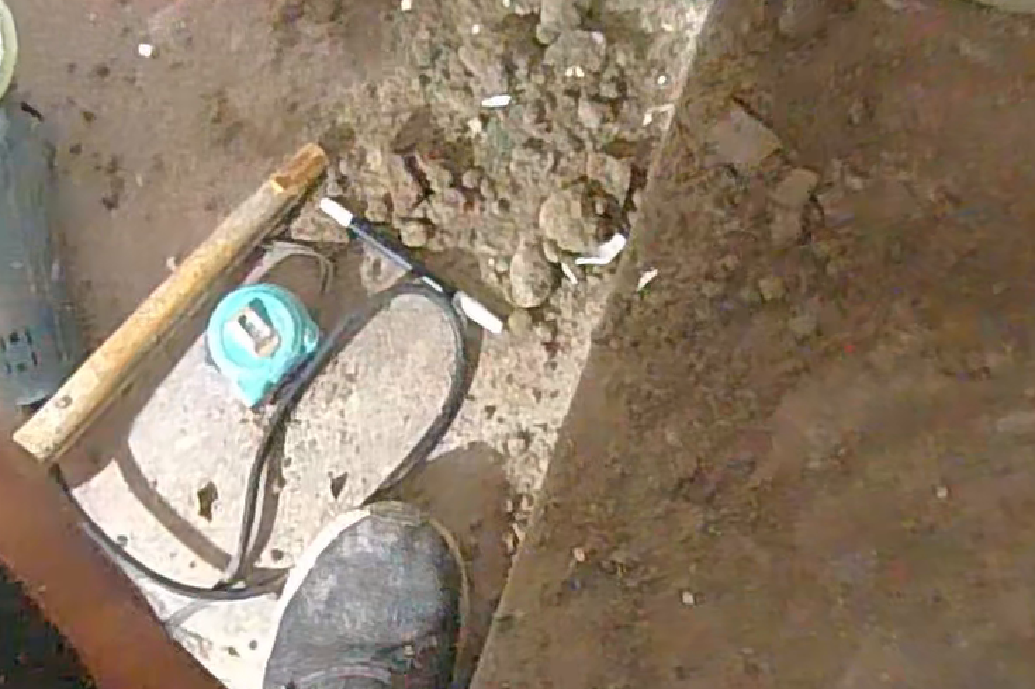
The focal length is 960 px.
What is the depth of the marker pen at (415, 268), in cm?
62.6
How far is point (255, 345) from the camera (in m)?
0.61
